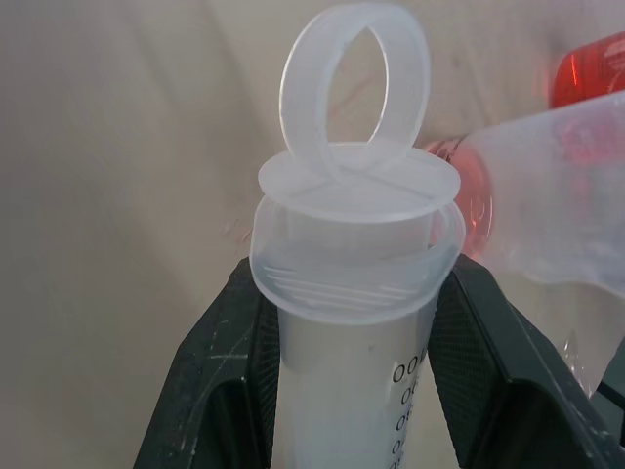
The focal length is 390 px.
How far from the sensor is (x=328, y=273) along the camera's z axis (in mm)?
73

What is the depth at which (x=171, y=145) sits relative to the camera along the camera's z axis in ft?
0.359

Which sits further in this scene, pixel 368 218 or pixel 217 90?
pixel 217 90

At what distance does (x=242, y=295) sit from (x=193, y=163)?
55 mm

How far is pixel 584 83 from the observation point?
0.789 feet

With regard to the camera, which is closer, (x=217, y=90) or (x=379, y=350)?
(x=379, y=350)

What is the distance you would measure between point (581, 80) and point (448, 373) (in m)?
0.249

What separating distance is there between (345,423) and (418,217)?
0.168ft

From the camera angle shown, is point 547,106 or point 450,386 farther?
point 547,106

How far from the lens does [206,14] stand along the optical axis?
11.5 cm

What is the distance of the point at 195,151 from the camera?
0.113 m

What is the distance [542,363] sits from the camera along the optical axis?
0.198 ft

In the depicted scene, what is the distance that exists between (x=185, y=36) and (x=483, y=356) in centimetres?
11.2

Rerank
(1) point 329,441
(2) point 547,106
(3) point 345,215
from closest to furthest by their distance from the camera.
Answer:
1. (3) point 345,215
2. (1) point 329,441
3. (2) point 547,106

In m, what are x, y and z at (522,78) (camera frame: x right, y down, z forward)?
(0.119, -0.093, 0.221)

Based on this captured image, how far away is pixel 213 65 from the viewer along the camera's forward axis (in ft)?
0.381

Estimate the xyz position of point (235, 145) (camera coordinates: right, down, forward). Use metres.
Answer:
(-0.024, -0.029, 0.120)

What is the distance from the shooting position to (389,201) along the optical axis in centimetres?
6.8

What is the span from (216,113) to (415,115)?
0.063 metres

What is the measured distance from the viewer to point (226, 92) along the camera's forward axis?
11.8 centimetres

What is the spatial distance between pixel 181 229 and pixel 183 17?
0.200ft

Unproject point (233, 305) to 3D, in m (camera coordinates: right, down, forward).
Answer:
(-0.015, 0.012, 0.071)

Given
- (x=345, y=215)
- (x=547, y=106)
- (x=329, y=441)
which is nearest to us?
(x=345, y=215)
